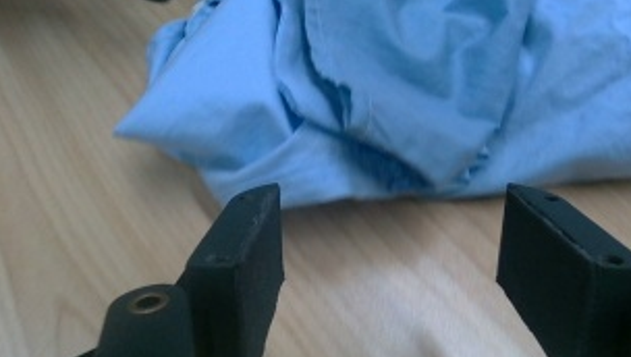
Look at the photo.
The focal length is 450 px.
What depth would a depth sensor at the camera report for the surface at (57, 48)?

That's 0.23 m.

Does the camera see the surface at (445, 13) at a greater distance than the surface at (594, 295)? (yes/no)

Yes

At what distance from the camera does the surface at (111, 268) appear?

About 0.16 m.

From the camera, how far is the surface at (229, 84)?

Roughly 0.15 m.

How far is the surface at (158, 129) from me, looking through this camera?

Estimated at 0.15 m.

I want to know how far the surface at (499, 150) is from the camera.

Depth: 0.16 m.

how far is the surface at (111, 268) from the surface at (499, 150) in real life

Roughly 0.15 m.

